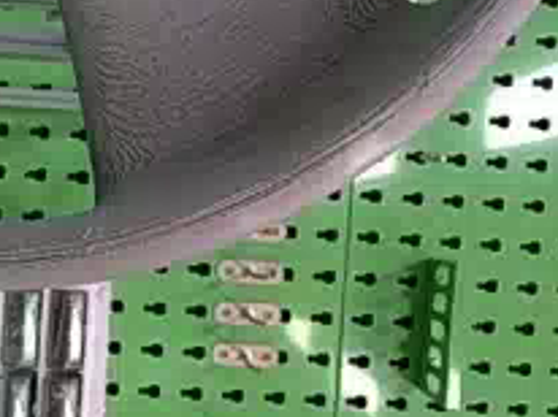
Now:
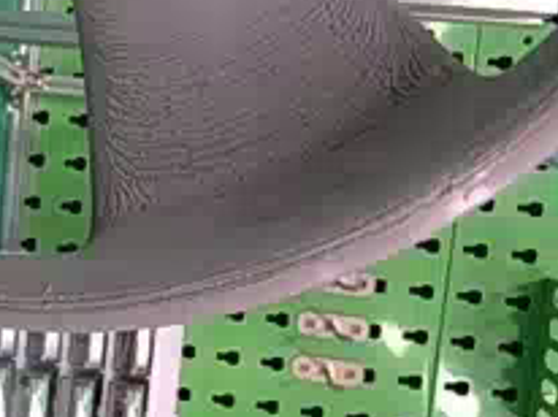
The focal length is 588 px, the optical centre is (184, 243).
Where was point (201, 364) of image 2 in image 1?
[127, 358]
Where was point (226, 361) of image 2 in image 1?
[150, 354]
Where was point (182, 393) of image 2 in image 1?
[111, 388]
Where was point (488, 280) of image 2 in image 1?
[380, 263]
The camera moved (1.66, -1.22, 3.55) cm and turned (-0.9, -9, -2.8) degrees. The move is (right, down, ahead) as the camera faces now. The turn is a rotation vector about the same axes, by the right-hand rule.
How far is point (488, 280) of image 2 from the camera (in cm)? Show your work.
Match in image 1: (380, 263)
Lens distortion: small
With the camera's turn undone = (380, 263) rotated by (0.9, 9, 2.8) degrees = (488, 267)
Parallax in y = 267 − 280 = -13 px
Pixels from centre = 267 − 243 = 24 px
Depth = (focal length × move down − pixels from centre × move ahead) / parallax = (588 × (-1.22) − 24 × 3.55) / (-13) = (-717.36 − 85.2) / (-13) = -802.56 / (-13) = 61.7 cm
